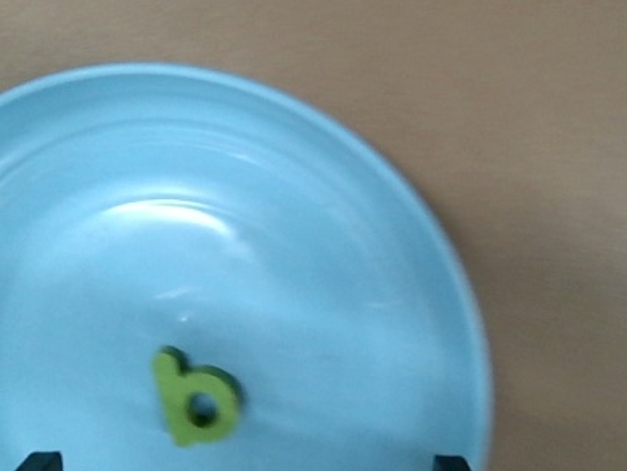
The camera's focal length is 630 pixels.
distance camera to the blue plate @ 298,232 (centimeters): 19.0
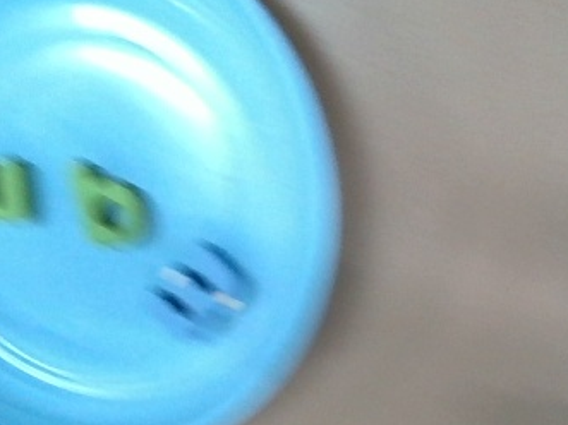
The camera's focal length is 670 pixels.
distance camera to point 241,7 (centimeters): 21.9
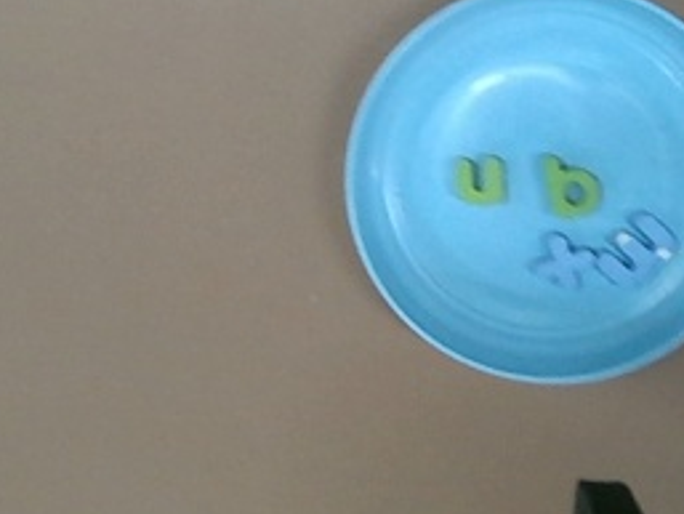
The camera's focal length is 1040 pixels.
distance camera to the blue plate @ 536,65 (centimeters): 50.7
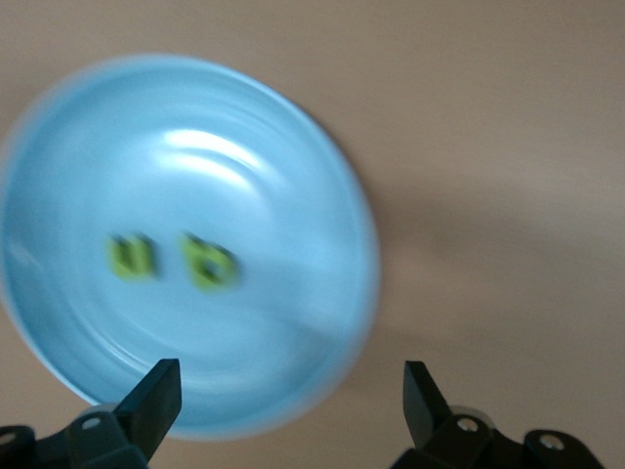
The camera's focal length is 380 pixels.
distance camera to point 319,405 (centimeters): 23.1
